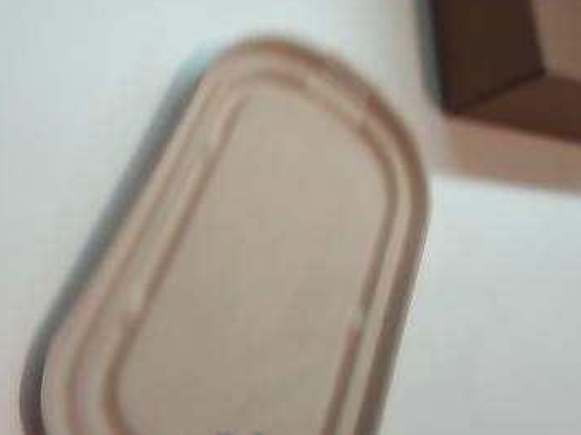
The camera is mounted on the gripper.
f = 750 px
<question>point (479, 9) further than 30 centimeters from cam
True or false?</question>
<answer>True.</answer>
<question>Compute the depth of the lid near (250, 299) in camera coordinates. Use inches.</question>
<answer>11.1 inches.</answer>
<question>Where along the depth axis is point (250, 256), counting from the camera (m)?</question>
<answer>0.285 meters.</answer>
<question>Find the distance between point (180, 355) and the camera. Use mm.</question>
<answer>262 millimeters.</answer>
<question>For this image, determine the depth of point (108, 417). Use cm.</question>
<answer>24.4 centimeters.</answer>
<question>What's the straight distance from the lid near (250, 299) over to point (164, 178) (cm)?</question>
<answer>5.5 centimeters.</answer>
